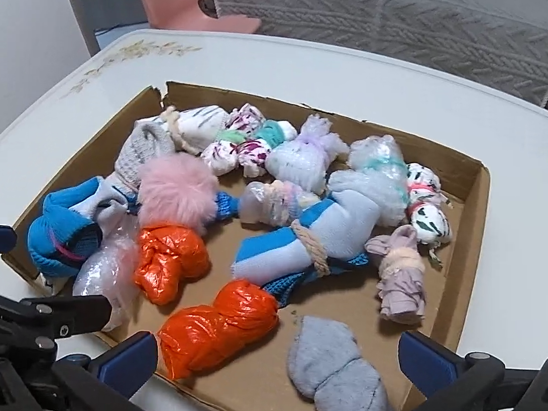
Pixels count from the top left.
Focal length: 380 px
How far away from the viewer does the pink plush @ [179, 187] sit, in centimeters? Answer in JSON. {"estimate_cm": 24.7}
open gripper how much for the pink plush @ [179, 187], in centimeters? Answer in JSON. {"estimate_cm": 5.5}
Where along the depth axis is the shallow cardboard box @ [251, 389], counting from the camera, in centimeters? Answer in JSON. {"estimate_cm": 21.5}
